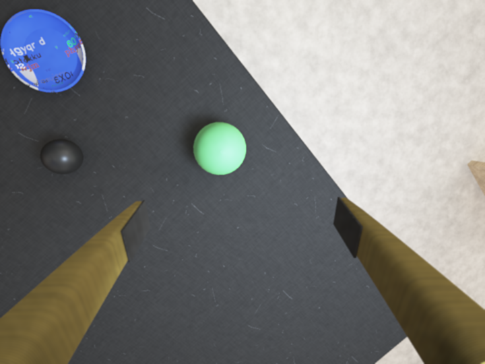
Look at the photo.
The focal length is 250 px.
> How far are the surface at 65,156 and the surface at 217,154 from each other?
about 176 millimeters
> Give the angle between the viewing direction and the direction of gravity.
about 16°
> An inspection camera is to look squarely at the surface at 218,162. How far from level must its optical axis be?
about 67°
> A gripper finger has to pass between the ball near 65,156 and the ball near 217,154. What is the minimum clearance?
about 137 millimeters
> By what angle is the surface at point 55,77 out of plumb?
about 87°
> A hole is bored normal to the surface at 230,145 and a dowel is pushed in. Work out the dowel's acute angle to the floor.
about 68°
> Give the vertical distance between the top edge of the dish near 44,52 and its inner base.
about 13 millimeters
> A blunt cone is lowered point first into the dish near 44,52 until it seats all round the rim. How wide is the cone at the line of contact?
about 81 millimeters
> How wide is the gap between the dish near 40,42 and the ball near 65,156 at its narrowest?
about 54 millimeters
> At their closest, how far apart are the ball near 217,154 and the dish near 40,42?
about 149 millimeters
